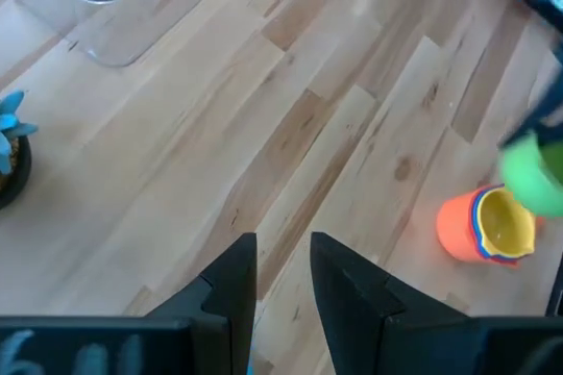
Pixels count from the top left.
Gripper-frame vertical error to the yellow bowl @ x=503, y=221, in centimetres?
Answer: Shift 9.7 cm down.
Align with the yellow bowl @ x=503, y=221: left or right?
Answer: It's right for the yellow bowl @ x=503, y=221.
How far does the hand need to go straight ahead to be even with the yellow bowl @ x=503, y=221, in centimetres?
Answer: The yellow bowl @ x=503, y=221 is 22.8 cm ahead.
